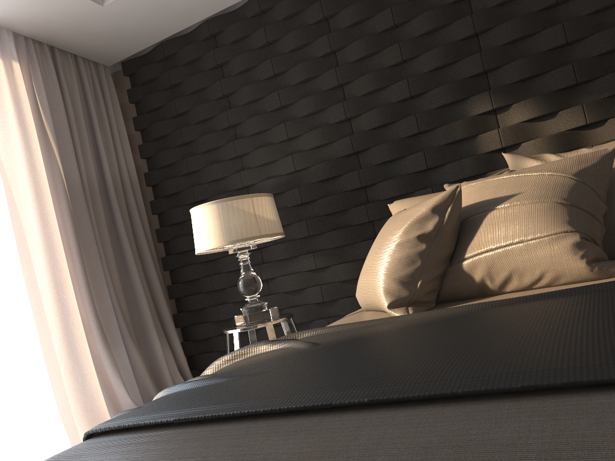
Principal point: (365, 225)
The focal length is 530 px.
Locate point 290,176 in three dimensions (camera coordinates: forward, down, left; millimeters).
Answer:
(3198, -294, 455)

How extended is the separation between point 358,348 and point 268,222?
59.9 inches

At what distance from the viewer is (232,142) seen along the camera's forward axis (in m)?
3.33

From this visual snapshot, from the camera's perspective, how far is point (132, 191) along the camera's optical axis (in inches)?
142

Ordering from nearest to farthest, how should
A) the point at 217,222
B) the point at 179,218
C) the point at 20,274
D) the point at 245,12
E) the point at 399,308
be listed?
the point at 399,308
the point at 217,222
the point at 20,274
the point at 245,12
the point at 179,218

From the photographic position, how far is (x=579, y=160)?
174 centimetres

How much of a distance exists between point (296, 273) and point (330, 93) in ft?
3.56

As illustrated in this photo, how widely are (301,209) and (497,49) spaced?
1418 mm

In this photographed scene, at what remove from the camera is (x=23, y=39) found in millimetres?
3078

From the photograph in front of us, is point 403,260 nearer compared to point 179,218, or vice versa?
point 403,260

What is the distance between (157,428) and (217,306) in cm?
241

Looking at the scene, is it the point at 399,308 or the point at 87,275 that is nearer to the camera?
the point at 399,308

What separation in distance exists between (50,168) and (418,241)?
2.40m

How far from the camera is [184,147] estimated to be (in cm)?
355

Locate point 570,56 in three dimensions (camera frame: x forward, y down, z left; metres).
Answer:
(2.52, -0.80, -0.98)

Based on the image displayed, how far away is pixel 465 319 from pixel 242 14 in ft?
8.92

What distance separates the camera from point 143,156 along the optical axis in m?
3.66

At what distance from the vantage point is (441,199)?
67.5 inches

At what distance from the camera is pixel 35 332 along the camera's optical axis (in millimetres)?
2787

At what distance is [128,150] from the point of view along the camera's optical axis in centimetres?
371

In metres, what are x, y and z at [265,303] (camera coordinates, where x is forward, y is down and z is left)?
(2.72, 0.40, 0.51)

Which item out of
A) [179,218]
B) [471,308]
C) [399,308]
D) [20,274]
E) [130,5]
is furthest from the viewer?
[179,218]

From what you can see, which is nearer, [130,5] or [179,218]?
[130,5]
